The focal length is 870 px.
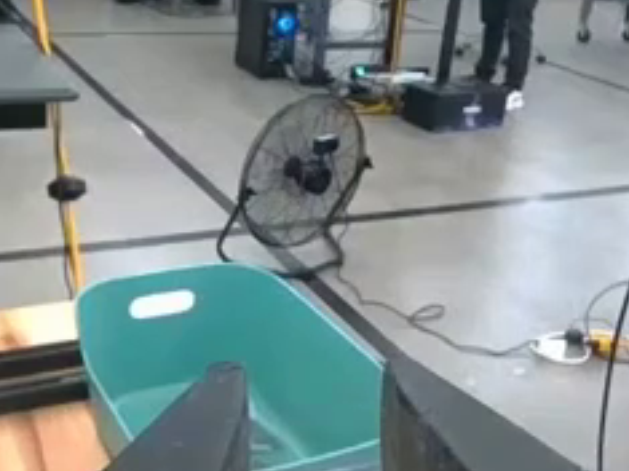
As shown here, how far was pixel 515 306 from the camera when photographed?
294.7 cm

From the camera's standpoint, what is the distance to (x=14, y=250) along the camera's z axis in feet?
9.43

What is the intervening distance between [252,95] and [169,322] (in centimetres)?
431.7

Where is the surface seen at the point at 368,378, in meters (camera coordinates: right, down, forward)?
(0.039, 0.110, 0.670)

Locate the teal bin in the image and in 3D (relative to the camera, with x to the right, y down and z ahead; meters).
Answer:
(151, 351), at (-0.148, 0.105, 0.768)

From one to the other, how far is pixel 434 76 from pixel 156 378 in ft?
14.93

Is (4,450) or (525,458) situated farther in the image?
(4,450)

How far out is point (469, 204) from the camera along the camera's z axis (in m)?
3.77

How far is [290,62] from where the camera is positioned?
526.3 centimetres

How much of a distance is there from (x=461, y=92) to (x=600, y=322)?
2113 mm

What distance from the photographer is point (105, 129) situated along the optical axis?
13.787ft

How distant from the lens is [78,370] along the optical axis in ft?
2.58

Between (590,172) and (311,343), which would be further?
(590,172)

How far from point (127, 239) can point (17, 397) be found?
2387mm

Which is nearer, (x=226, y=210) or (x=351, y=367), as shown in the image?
(x=351, y=367)

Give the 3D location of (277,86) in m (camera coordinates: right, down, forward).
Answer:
(-0.236, -0.882, 5.178)

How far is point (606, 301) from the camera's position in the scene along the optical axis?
119.54 inches

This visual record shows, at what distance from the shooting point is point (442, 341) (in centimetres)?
266.9
